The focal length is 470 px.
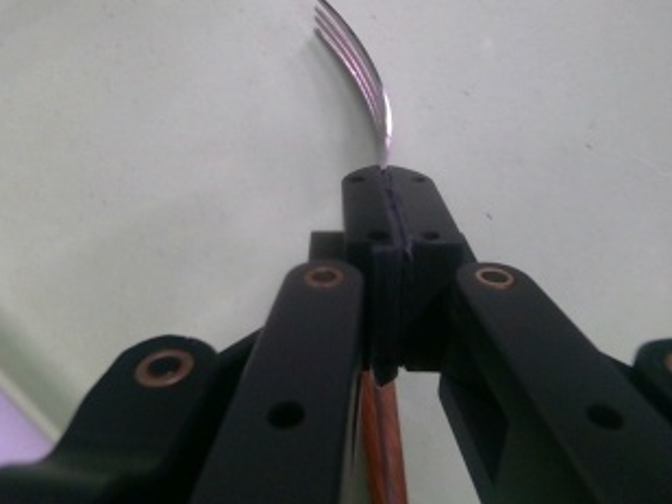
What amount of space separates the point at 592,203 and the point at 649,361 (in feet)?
0.388

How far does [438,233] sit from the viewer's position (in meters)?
0.085

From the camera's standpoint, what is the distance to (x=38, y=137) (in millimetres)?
127

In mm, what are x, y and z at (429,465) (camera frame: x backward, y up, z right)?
(-140, -64, 28)

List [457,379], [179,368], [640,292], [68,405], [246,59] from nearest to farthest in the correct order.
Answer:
[179,368] < [457,379] < [68,405] < [246,59] < [640,292]

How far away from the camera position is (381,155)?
0.149m

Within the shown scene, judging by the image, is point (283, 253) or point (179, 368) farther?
point (283, 253)

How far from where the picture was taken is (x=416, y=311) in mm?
86

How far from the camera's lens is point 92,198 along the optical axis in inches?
5.07

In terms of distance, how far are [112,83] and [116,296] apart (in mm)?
60

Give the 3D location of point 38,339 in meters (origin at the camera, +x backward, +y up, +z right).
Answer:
(-0.121, -0.022, -0.075)

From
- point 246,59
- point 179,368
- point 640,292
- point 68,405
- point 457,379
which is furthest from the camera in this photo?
point 640,292

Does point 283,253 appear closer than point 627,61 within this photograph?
Yes

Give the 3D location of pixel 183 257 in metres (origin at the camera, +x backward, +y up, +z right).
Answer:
(-0.132, -0.002, -0.042)

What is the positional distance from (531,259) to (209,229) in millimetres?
104

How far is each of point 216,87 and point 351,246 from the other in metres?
0.083

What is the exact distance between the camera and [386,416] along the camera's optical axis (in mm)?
127

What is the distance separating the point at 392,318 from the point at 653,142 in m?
0.153

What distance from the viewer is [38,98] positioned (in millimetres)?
129

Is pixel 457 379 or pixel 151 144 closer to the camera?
pixel 457 379

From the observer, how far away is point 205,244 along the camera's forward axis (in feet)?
0.439

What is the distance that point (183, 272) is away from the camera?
0.132m

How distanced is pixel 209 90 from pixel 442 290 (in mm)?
96
